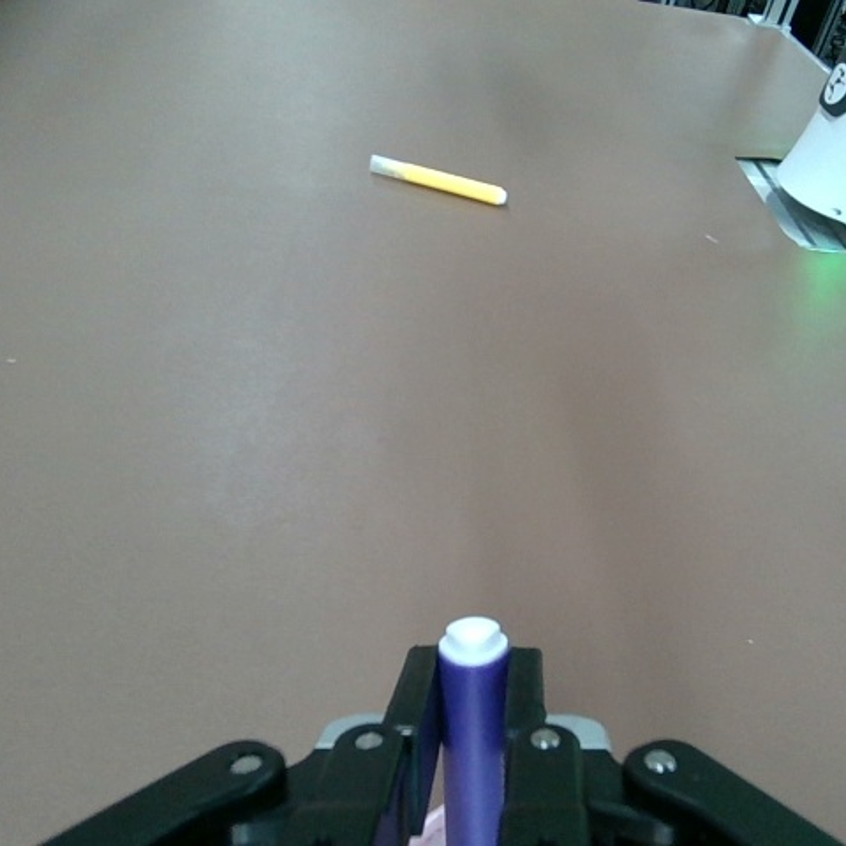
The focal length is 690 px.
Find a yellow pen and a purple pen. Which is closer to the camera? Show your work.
Yellow pen: at (471, 189), depth ≈ 66.3 cm
Purple pen: at (471, 647), depth ≈ 14.4 cm
Depths: 14.4 < 66.3
Closer to the camera: purple pen
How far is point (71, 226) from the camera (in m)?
0.54
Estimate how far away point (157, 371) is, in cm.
44.7
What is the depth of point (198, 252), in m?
0.54
